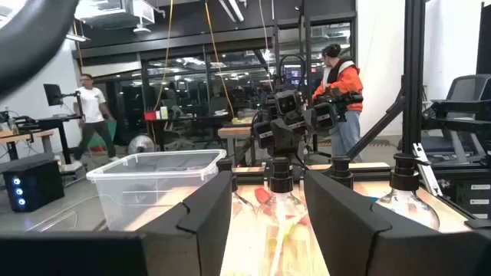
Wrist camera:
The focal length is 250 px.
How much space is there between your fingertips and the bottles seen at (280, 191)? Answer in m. 0.212 m
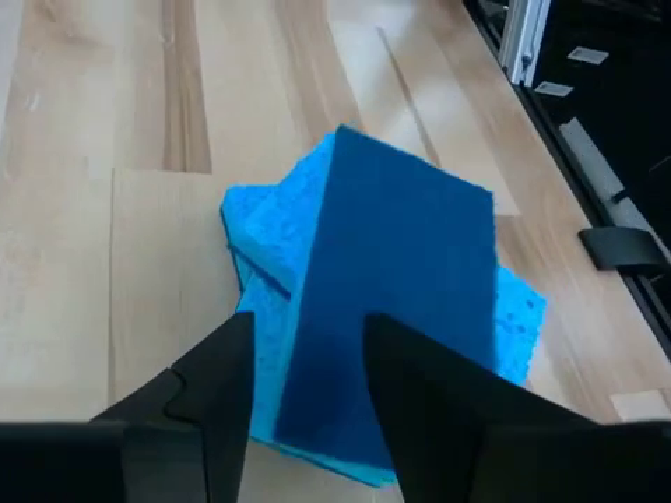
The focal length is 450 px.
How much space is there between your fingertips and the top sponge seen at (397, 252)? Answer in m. 0.040 m
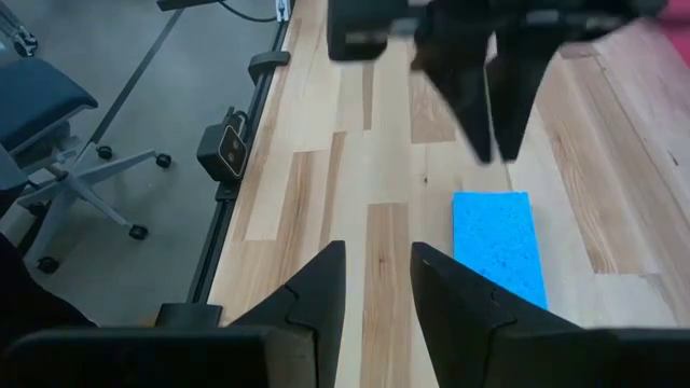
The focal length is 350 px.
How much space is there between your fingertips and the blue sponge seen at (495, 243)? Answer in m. 0.190 m
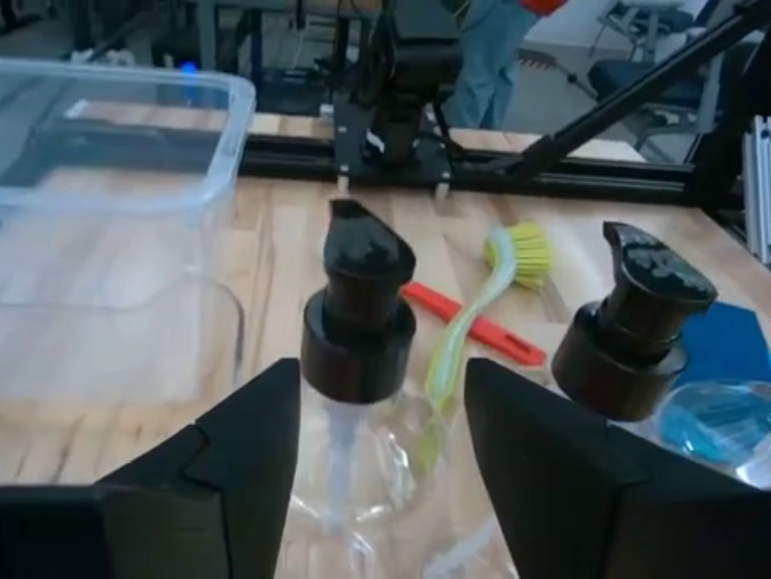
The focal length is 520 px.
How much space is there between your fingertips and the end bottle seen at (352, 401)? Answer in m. 0.032 m
